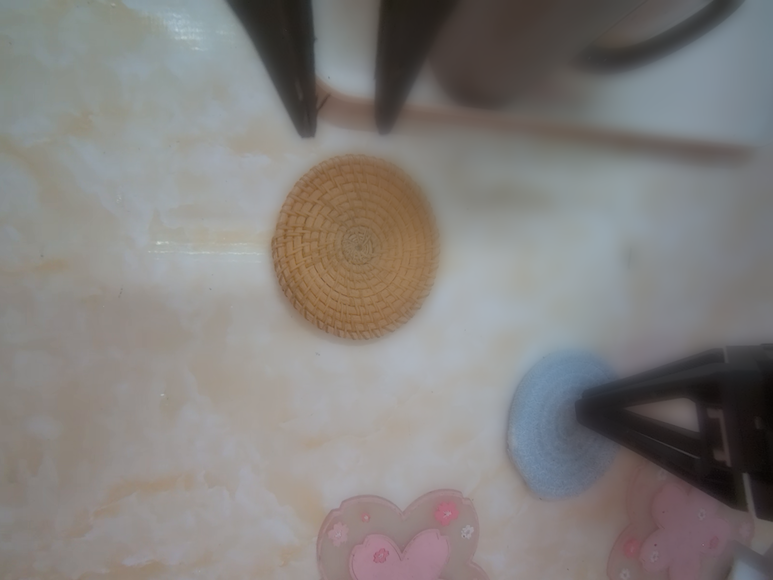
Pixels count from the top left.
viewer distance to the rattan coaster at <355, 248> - 20.4 cm
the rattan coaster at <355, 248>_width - 10.6 cm
